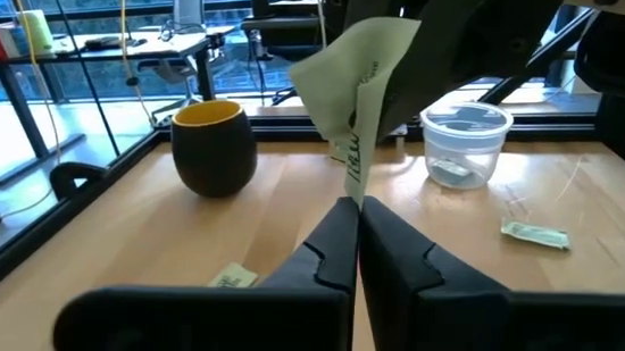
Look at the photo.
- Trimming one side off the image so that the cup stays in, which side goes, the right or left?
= right
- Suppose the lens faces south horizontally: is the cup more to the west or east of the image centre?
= east
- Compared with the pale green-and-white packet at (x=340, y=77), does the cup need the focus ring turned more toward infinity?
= yes
